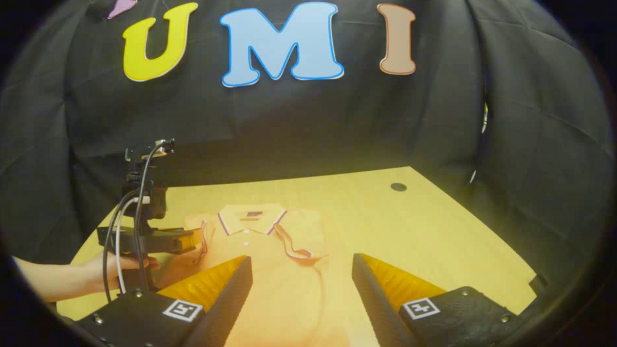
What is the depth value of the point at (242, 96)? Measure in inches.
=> 21.4 inches
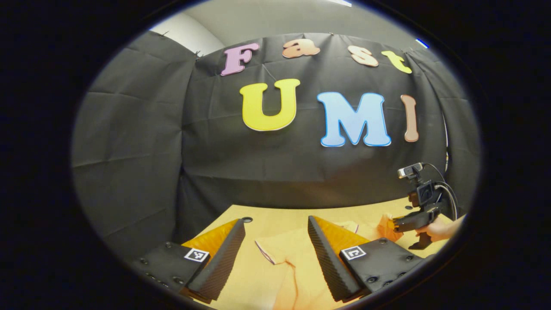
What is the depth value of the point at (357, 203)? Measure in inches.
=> 25.5 inches
